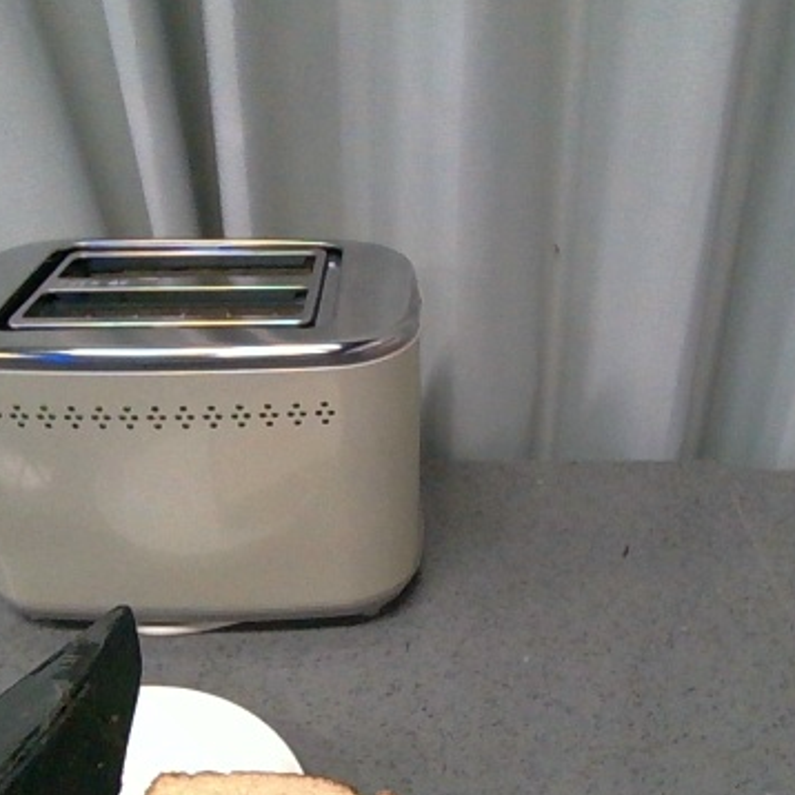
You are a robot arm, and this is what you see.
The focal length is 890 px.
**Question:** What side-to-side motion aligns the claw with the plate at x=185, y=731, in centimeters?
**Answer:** 12.0 left

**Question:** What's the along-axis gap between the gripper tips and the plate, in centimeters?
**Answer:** 22.5

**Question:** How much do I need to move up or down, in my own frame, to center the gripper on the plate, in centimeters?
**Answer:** 27.4 down

